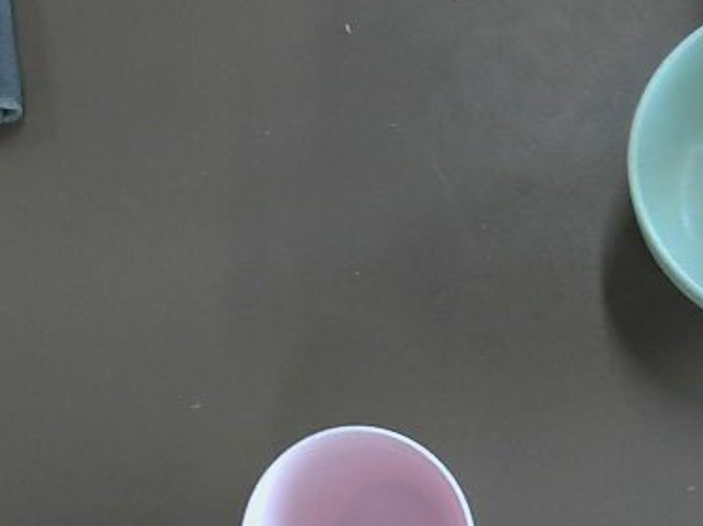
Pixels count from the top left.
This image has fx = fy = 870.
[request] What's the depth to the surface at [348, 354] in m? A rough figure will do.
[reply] 0.38 m
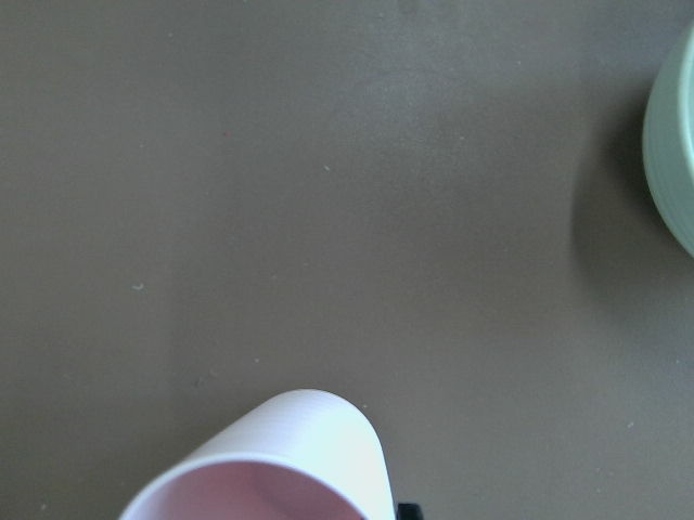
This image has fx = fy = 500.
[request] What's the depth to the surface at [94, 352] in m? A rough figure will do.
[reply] 0.20 m
